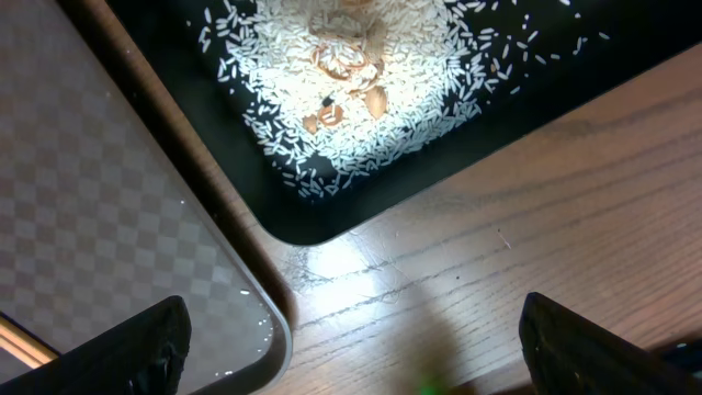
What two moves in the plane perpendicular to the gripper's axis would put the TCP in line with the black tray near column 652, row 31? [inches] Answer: 6.1 in right / 2.9 in up
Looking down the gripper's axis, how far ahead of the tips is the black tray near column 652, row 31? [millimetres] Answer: 128 mm
